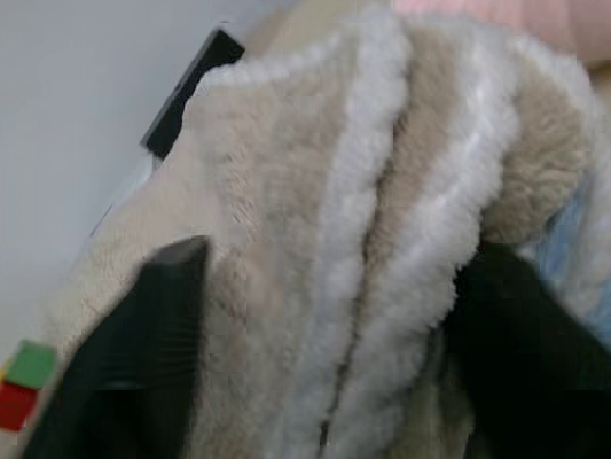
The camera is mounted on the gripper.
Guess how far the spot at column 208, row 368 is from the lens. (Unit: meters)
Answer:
0.09 meters
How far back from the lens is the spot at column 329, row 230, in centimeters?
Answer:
7 centimeters
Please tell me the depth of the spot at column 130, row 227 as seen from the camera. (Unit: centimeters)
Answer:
16 centimeters
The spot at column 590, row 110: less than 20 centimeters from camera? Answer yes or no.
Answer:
yes
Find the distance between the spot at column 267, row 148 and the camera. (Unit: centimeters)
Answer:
9 centimeters
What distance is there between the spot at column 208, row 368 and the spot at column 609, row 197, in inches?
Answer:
3 inches
